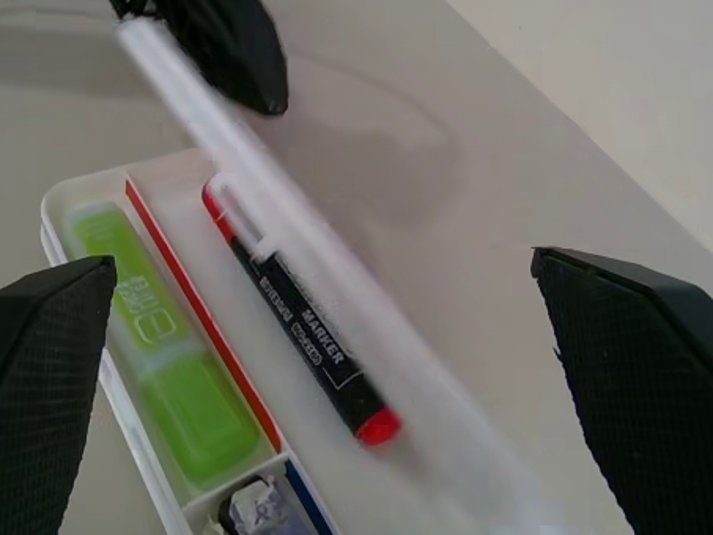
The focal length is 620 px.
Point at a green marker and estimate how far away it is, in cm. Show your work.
Location: (210, 428)
Edges: (123, 358), (186, 320)
Apparent span = sqrt((186 - 123)**2 + (358 - 320)**2) = 74 px
Actual span ~ 2.4 cm
Depth = focal length * actual span / apparent span = 620 * 2.4 / 74 = 20.1 cm
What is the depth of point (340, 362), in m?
0.221
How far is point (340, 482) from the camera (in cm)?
21.2
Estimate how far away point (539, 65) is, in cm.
44.8
